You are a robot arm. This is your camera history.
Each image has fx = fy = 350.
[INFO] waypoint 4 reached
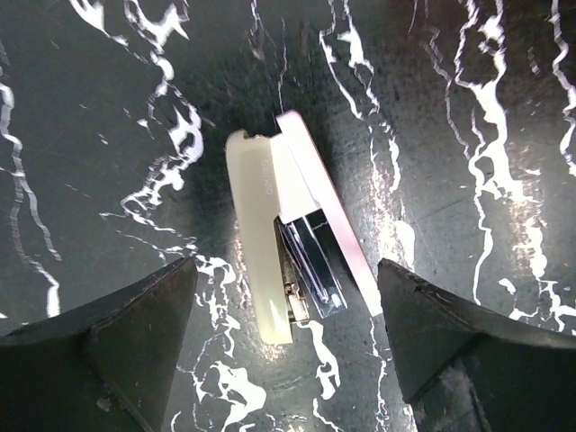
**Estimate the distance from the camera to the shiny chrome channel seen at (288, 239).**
6.3 inches

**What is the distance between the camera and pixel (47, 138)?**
6.9 inches

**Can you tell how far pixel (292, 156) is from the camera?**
5.9 inches

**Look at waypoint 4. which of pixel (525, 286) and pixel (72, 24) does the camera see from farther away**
pixel (525, 286)

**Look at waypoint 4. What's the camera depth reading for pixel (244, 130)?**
6.2 inches

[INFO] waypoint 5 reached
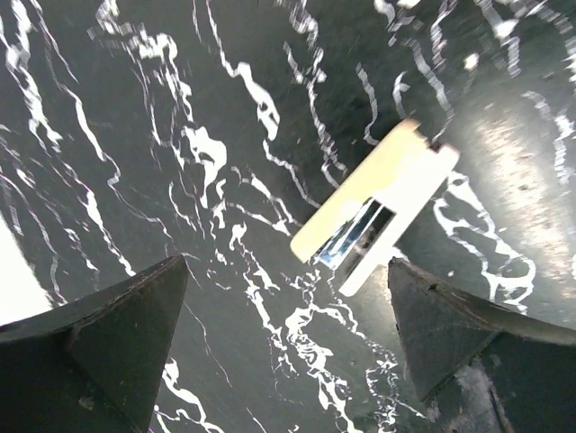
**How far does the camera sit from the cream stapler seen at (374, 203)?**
8.1 inches

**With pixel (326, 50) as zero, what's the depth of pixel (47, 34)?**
2.4 inches

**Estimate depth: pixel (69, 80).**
10.9 inches

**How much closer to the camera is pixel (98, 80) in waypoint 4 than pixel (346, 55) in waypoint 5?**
1.6 inches

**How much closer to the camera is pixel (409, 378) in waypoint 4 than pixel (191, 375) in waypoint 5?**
7.8 inches

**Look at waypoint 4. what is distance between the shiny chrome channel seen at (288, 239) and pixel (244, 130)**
2.1 inches

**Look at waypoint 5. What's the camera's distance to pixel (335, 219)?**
8.0 inches

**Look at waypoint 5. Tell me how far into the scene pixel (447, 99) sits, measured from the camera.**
7.8 inches

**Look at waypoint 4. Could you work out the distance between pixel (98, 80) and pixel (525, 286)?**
9.8 inches

